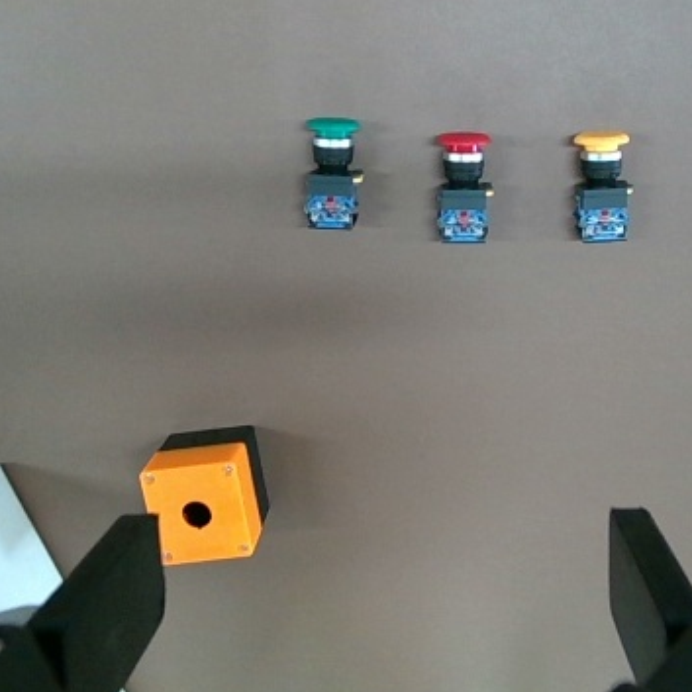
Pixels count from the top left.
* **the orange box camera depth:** 0.559 metres.
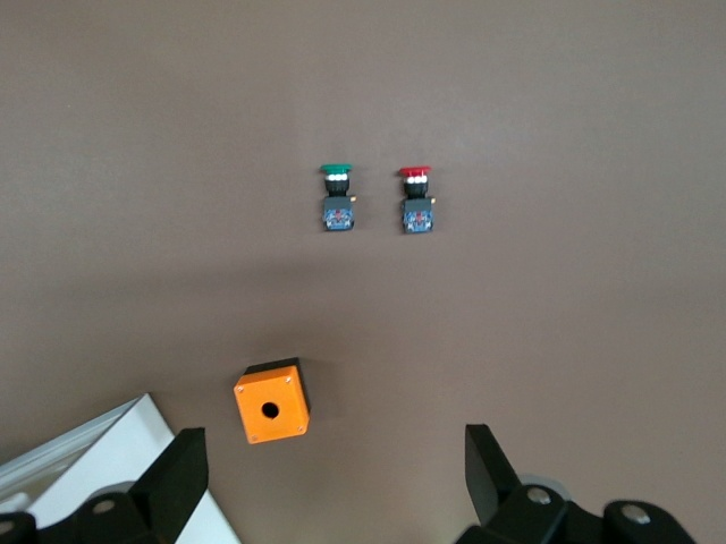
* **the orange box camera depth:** 0.532 metres.
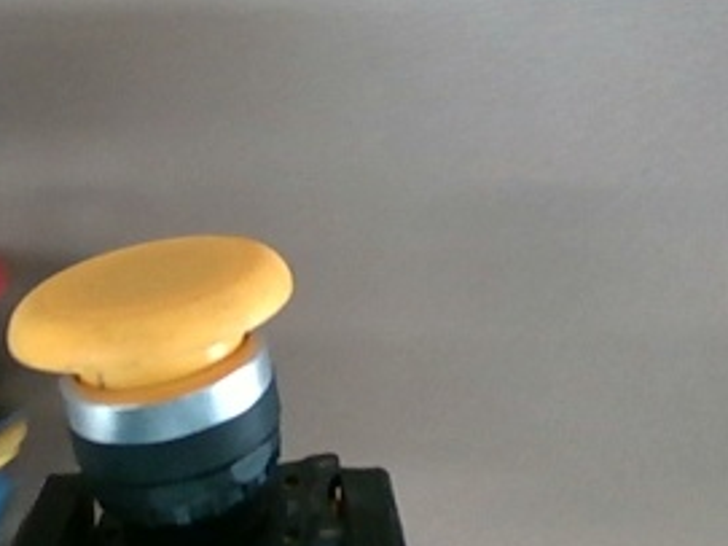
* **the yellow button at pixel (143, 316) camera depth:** 0.145 metres.
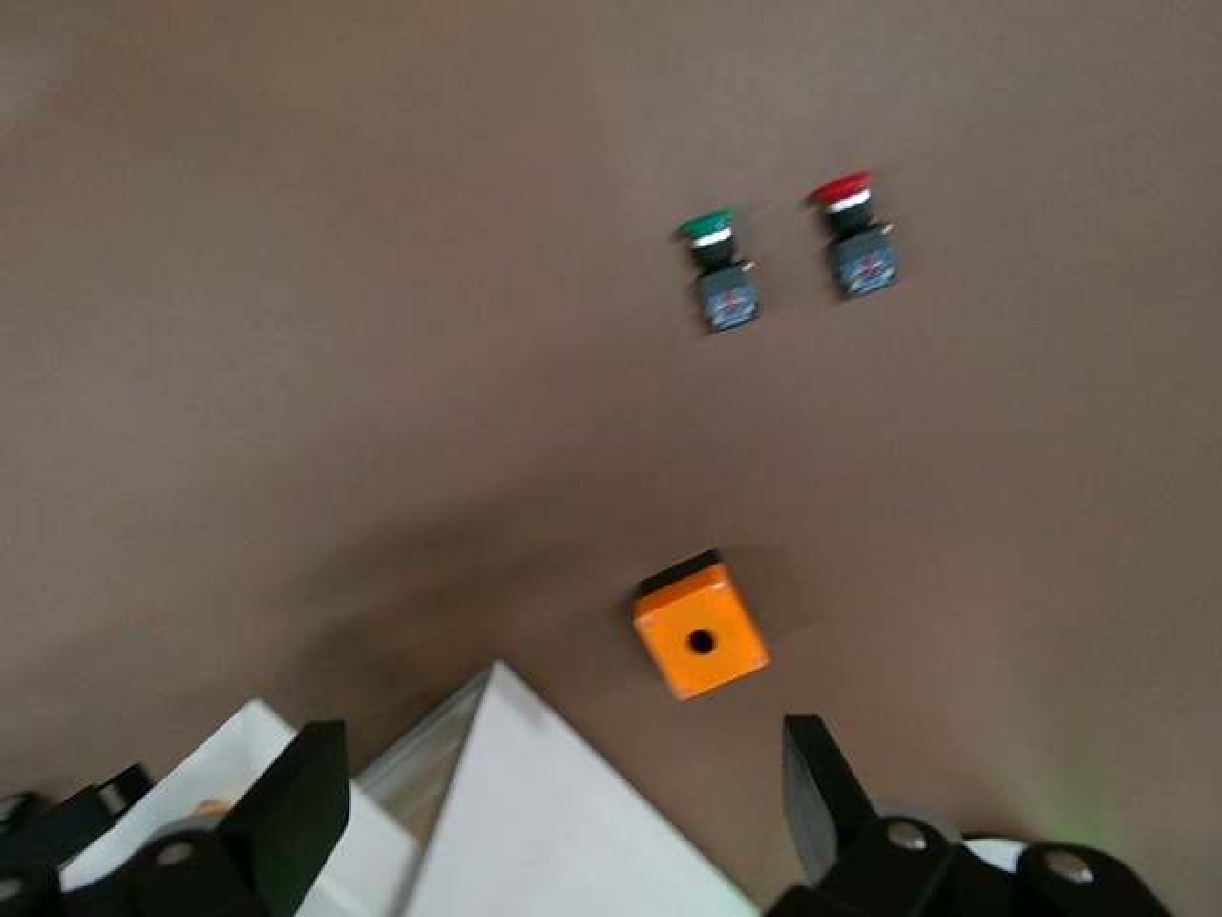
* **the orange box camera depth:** 0.567 metres.
